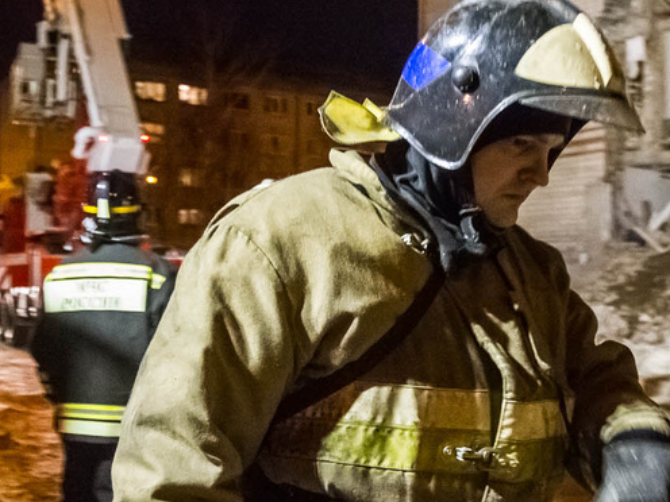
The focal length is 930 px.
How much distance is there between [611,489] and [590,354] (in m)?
0.39

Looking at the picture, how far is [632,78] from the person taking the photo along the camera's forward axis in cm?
1823

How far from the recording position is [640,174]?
60.3 feet

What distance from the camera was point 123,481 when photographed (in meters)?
1.50

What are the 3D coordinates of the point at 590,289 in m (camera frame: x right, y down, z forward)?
(4.32, 0.65, 15.58)

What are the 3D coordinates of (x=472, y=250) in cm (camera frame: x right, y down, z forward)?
(26, 0, 173)

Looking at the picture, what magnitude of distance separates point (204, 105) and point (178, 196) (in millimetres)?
4656

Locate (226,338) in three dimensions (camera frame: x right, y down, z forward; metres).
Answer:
(-0.18, 0.14, 1.52)

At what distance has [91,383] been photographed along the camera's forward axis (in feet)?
13.6

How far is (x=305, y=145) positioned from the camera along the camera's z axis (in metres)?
49.9

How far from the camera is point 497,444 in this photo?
1.66 meters

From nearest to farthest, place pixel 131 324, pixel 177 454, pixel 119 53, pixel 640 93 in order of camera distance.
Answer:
pixel 177 454
pixel 131 324
pixel 119 53
pixel 640 93

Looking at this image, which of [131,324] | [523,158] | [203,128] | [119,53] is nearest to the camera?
[523,158]

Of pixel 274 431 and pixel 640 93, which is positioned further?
pixel 640 93

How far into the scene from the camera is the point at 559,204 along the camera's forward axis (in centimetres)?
1973

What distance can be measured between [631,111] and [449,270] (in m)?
0.45

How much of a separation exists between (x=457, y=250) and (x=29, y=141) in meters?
15.1

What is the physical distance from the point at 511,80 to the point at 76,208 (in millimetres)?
11201

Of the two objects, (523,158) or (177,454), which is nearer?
(177,454)

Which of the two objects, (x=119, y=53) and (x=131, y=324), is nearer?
(x=131, y=324)

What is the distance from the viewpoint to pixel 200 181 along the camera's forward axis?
147 ft

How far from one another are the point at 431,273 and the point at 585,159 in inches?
710

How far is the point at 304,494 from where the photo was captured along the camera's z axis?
165 cm
